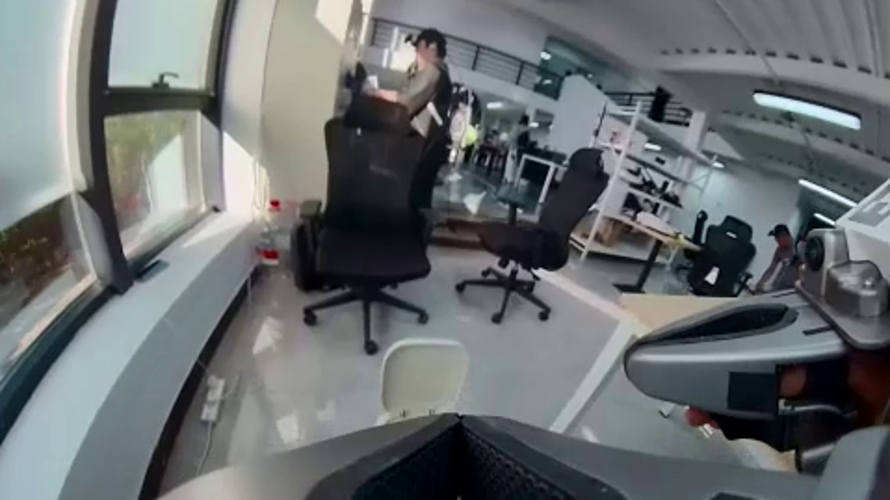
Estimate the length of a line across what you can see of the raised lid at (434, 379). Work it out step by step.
Actual size: about 18.5 cm
Endpoints: (382, 381), (465, 378)
Apparent size = sqrt((465 - 382)^2 + (381 - 378)^2) = 83 px
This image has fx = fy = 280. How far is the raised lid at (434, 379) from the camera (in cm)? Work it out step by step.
Distance = focal length * actual size / apparent size = 280 * 18.5 / 83 = 62.4 cm
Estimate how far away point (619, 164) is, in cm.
263.4
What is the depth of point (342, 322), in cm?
136.9
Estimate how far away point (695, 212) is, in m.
3.448
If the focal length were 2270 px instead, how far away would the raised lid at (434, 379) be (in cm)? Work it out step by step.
Distance = focal length * actual size / apparent size = 2270 * 18.5 / 83 = 506.0 cm
